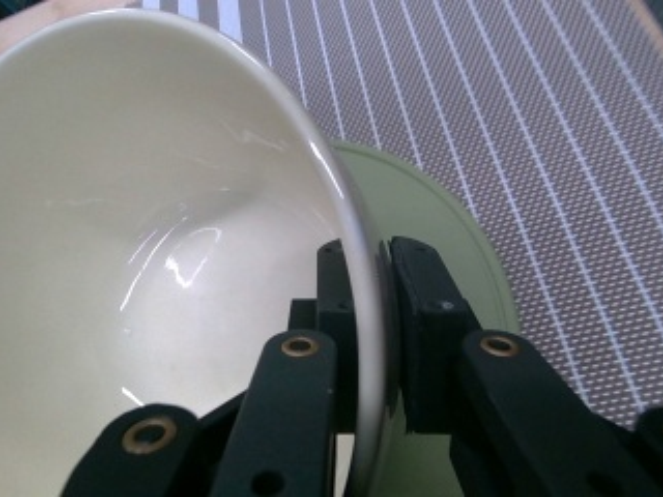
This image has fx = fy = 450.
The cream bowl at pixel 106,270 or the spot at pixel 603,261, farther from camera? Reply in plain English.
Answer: Comparing the cream bowl at pixel 106,270 with the spot at pixel 603,261, the object at greater depth is the cream bowl at pixel 106,270.
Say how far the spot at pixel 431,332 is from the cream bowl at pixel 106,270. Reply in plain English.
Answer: A string stretched from the spot at pixel 431,332 to the cream bowl at pixel 106,270 would measure 0.147 m.
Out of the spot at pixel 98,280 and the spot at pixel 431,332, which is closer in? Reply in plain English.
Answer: Of the spot at pixel 98,280 and the spot at pixel 431,332, nearest the camera position is the spot at pixel 431,332.
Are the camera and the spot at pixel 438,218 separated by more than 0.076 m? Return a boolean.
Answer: True
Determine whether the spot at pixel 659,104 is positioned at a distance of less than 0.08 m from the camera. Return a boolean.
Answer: False
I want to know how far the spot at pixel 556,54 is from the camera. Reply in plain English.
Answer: Relative to the camera, the spot at pixel 556,54 sits at a depth of 0.165 m.
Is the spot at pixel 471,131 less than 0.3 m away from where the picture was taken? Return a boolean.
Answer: True
